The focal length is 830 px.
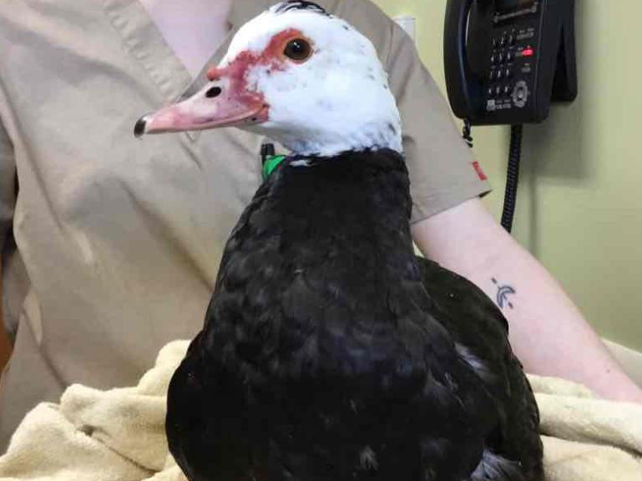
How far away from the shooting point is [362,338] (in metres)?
0.40

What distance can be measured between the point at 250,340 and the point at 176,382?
0.25 ft

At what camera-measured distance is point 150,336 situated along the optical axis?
0.67m

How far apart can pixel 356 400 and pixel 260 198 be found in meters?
0.12

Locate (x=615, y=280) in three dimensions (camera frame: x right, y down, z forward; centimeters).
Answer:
(29, 4, 82)

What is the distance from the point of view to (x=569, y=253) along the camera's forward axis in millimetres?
890

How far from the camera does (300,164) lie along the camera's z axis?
0.45 m

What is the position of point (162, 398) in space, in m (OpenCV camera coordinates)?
(-0.11, 0.11, 0.58)

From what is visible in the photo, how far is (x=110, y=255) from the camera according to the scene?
66 cm

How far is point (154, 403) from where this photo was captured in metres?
0.57

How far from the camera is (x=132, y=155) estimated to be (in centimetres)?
65

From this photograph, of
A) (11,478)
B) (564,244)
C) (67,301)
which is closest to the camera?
(11,478)

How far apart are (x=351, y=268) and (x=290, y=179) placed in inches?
2.5

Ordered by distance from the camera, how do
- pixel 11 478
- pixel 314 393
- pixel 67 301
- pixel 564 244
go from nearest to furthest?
pixel 314 393, pixel 11 478, pixel 67 301, pixel 564 244

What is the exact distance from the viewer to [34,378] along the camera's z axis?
0.70m

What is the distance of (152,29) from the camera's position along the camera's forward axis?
0.68 meters

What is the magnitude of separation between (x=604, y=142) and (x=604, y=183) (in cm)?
4

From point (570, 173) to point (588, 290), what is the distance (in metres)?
0.12

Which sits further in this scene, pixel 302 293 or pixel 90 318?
pixel 90 318

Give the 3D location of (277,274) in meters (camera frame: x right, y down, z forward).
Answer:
(-0.02, 0.02, 0.41)

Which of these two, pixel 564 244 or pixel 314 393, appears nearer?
pixel 314 393

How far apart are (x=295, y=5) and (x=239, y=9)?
0.26m
